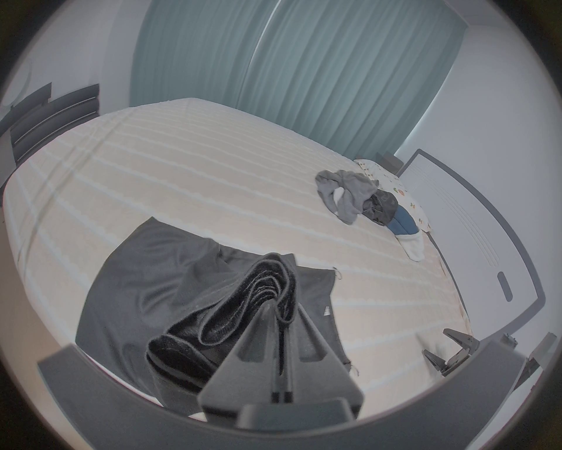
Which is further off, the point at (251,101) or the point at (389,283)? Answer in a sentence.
Ranking the point at (251,101) and the point at (389,283) by depth, the farther comes out as the point at (251,101).

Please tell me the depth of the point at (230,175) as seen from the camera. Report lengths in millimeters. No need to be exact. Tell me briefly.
Measured from the camera, the point at (230,175) is 368mm away.

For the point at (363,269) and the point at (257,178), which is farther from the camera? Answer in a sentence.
Of the point at (363,269) and the point at (257,178), the one sitting further away is the point at (257,178).

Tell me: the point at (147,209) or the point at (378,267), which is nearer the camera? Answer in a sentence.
From the camera's viewpoint, the closer of the point at (147,209) and the point at (378,267) is the point at (147,209).

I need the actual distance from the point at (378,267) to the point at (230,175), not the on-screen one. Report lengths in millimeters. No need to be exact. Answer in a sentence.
The point at (230,175) lies at a distance from the point at (378,267) of about 455mm.

